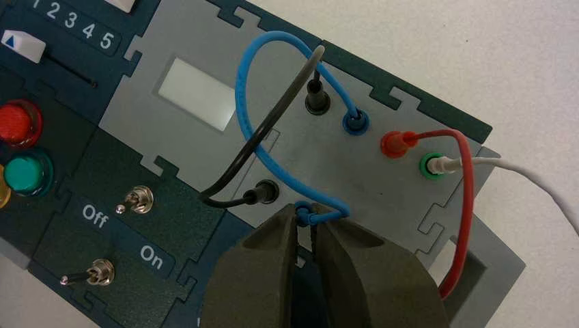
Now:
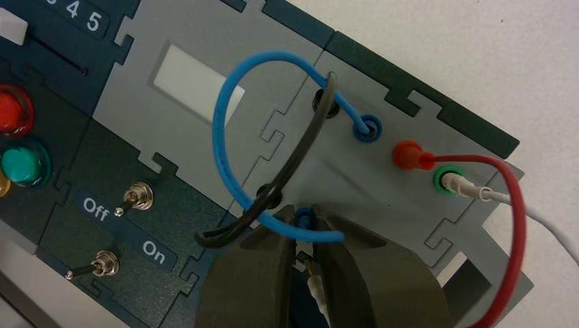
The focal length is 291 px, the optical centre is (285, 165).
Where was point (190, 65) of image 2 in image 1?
[193, 74]
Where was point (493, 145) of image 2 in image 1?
[470, 132]
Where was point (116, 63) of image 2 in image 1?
[124, 76]
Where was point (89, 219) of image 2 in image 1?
[87, 227]
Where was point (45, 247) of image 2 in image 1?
[39, 259]
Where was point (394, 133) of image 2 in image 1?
[381, 126]
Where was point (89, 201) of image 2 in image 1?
[89, 208]
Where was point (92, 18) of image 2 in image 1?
[105, 38]
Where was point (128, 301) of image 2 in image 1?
[121, 313]
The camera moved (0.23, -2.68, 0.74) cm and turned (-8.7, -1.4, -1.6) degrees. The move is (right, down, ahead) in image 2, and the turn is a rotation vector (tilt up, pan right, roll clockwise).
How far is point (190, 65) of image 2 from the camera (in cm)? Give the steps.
Match in image 1: (193, 74)
Lens distortion: small
Without the rotation = (193, 74) rotated by (8.7, 1.4, 1.6) degrees = (199, 21)
Disparity in y = 21 − 65 = -44 px
Pixels from centre = 21 − 165 = -144 px
Depth = (focal length × move down − pixels from centre × move ahead) / disparity = (291 × (-2.68) − (-144) × 0.74) / (-44) = (-779.88 − (-106.56)) / (-44) = -673.32 / (-44) = 15.3 cm
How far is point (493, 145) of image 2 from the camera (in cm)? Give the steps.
Match in image 1: (470, 132)
Lens distortion: small
Without the rotation = (470, 132) rotated by (8.7, 1.4, 1.6) degrees = (487, 91)
Disparity in y = 91 − 145 = -54 px
Pixels from centre = 91 − 165 = -74 px
Depth = (focal length × move down − pixels from centre × move ahead) / disparity = (291 × (-2.68) − (-74) × 0.74) / (-54) = (-779.88 − (-54.76)) / (-54) = -725.12 / (-54) = 13.4 cm
